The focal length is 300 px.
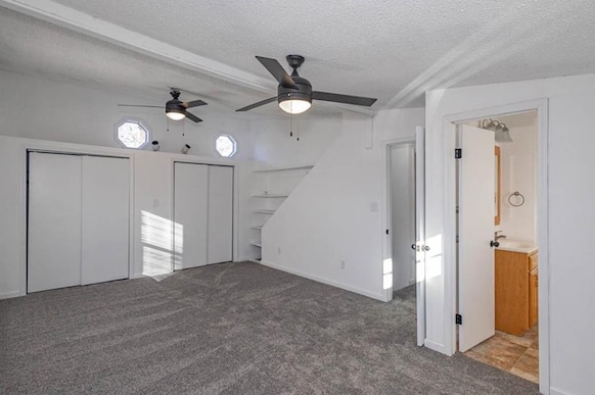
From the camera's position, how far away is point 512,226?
3691 mm

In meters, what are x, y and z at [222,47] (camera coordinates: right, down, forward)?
(-0.56, -1.11, 2.27)

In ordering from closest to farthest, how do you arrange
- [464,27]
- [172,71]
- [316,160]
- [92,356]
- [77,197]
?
[464,27], [92,356], [172,71], [77,197], [316,160]

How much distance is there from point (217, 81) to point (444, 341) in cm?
374

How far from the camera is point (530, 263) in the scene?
9.85 feet

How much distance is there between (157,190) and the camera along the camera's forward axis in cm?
520

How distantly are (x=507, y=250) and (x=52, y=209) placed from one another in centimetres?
578

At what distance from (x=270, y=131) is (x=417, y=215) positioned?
434 centimetres

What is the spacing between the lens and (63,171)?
4405mm

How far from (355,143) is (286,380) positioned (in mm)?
3123

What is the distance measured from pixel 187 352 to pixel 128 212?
3113 millimetres

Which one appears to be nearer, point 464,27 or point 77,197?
point 464,27

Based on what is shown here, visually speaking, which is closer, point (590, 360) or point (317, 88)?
point (590, 360)

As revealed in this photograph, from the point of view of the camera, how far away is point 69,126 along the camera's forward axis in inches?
188

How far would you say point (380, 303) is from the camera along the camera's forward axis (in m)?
3.85

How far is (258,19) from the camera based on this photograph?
72.7 inches

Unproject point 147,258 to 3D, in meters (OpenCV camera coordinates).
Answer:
(-2.54, 1.04, 5.11)

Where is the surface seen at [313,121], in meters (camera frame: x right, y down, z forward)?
(0.30, -1.41, 5.68)

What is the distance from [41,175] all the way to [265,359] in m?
4.09

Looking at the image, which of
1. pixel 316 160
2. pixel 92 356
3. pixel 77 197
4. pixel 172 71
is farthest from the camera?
pixel 316 160

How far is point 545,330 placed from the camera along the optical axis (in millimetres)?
2155

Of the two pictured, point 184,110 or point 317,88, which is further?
point 184,110

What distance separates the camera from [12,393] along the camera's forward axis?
2.07m
